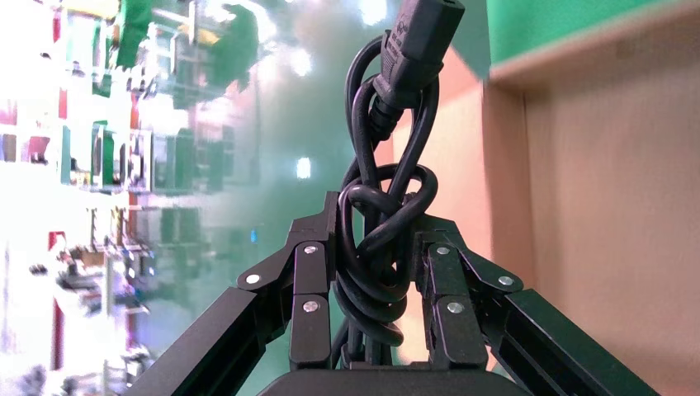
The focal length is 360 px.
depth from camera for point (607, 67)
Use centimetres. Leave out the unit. 26.5
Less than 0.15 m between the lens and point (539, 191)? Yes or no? no
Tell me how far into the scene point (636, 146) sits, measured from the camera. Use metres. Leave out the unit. 0.251
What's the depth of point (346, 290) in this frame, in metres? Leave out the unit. 0.142
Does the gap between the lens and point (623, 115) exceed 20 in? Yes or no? no
